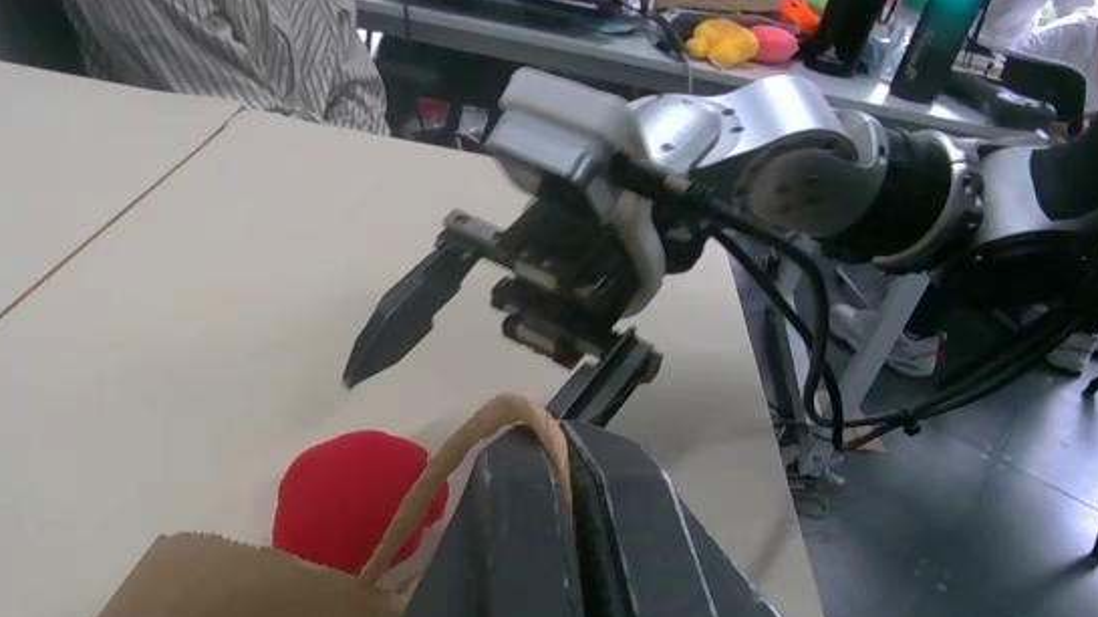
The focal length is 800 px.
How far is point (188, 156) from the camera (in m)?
0.621
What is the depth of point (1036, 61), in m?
1.097
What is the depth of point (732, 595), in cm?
6.5
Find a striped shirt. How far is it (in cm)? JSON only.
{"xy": [188, 3], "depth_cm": 94.1}
